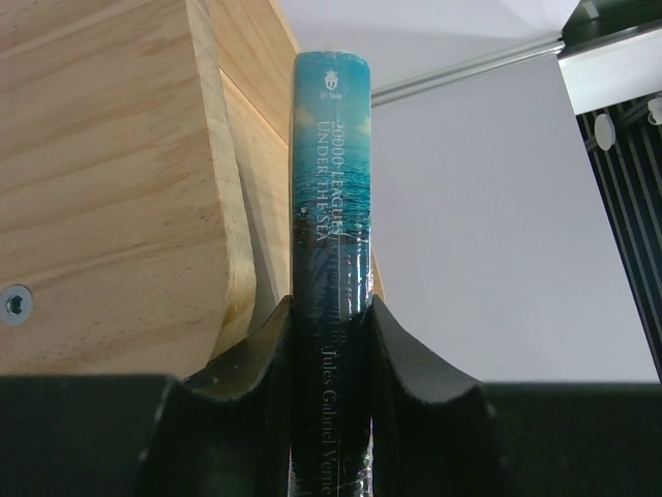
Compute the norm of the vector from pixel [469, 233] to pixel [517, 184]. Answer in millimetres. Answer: They're about 145 millimetres apart.
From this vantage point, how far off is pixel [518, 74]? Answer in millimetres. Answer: I'd say 868 millimetres.
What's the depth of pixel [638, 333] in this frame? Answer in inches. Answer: About 31.8 inches from the camera.
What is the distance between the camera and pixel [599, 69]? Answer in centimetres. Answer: Close to 135.5 centimetres.
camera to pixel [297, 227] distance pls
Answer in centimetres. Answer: It's about 12.1 centimetres away.
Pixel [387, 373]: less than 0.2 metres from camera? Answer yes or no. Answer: Yes.
